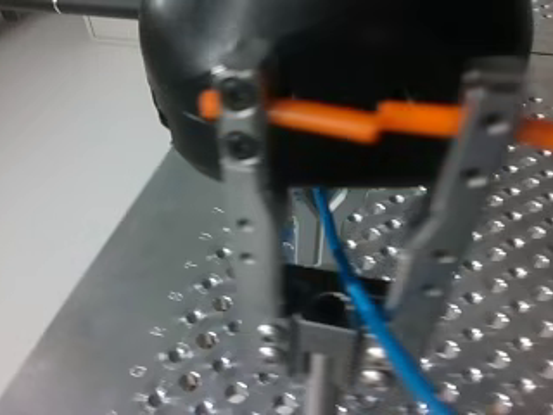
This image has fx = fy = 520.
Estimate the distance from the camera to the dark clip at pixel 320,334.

87mm

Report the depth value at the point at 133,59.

1907mm

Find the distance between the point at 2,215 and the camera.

1360mm

